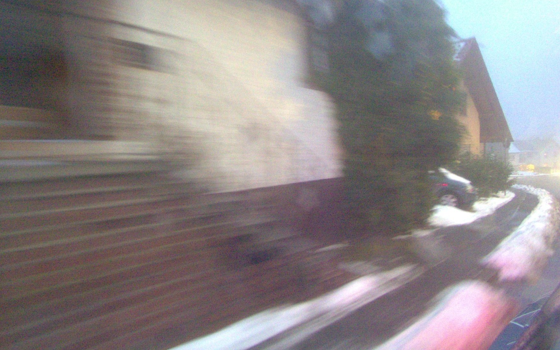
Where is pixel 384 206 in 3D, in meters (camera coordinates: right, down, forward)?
(1.93, 0.56, 5.96)

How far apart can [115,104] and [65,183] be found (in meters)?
1.54

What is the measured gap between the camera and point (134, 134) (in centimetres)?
326

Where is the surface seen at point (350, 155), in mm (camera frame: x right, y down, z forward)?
(1198, -331, 5448)

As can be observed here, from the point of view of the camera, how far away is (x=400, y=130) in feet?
18.4

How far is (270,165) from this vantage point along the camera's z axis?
443 cm

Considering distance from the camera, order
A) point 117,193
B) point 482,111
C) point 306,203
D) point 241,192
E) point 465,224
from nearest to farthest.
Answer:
point 117,193, point 241,192, point 306,203, point 465,224, point 482,111

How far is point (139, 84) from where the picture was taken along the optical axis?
10.7 feet

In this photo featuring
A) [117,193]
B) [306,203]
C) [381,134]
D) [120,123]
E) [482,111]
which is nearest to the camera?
[117,193]

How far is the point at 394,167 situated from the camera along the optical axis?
223 inches

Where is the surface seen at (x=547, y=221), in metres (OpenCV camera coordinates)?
(6.40, 1.06, 7.88)

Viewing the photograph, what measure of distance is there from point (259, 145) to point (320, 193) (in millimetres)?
1359

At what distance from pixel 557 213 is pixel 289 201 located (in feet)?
31.3

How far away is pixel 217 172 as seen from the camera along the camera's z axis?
3888 millimetres

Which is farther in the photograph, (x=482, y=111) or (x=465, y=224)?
(x=482, y=111)

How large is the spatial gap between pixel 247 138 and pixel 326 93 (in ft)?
5.78

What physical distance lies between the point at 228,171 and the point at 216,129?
556 mm

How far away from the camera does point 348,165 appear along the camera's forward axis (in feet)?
17.7

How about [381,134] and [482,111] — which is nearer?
[381,134]

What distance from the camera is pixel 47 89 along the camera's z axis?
3.53 metres

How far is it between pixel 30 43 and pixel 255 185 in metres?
2.87

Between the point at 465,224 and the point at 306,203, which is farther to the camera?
the point at 465,224

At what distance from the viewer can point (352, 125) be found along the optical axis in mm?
5291
